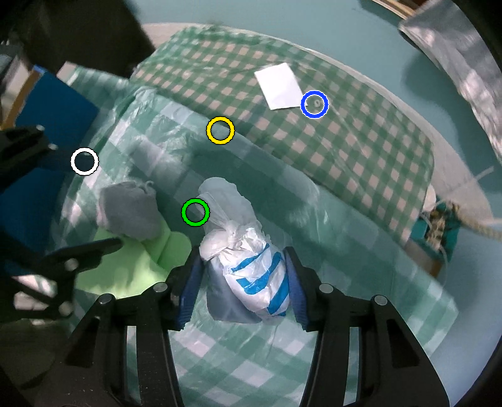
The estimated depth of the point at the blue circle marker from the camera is 50cm.
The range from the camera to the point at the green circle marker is 16cm.
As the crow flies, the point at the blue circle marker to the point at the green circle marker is 52cm.
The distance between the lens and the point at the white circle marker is 12cm.
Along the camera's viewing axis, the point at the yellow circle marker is 17cm out.
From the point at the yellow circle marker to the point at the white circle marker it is 13cm.
